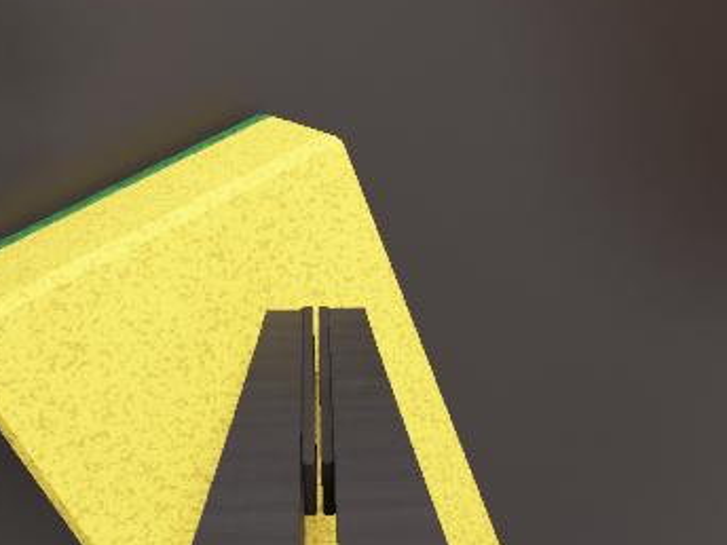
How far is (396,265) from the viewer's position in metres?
0.19

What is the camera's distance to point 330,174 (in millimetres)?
128

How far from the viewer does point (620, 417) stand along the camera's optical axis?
0.778ft

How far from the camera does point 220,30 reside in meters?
0.15

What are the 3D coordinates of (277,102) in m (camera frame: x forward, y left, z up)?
(0.162, 0.019, 0.038)

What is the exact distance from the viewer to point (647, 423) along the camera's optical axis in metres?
0.24

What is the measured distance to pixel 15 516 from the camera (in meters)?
0.16

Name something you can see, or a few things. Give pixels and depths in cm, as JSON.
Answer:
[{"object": "sponge", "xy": [165, 345], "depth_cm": 12.5}]

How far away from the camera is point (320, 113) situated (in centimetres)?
16.7

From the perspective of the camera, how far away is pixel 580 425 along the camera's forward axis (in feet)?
0.76
